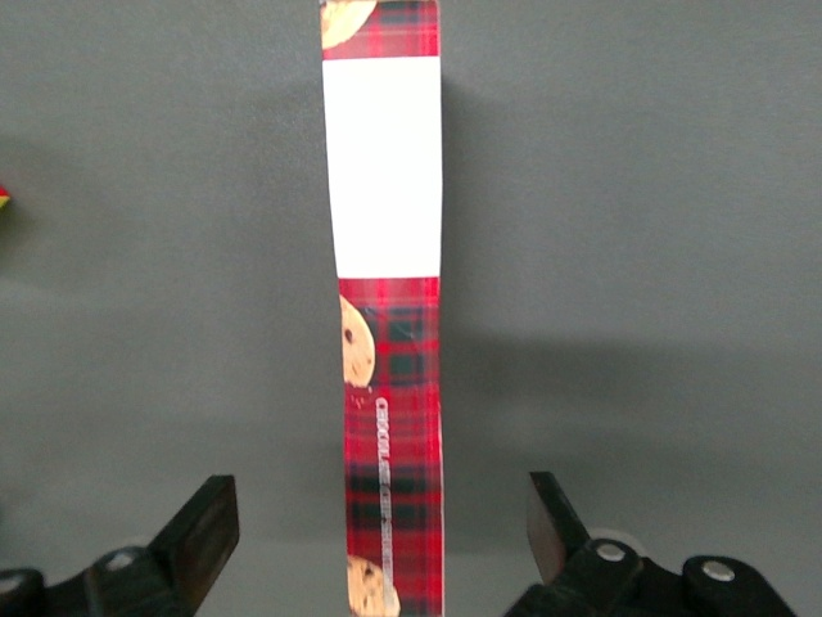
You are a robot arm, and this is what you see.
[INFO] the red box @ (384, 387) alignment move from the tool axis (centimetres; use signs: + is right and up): (0, 2)
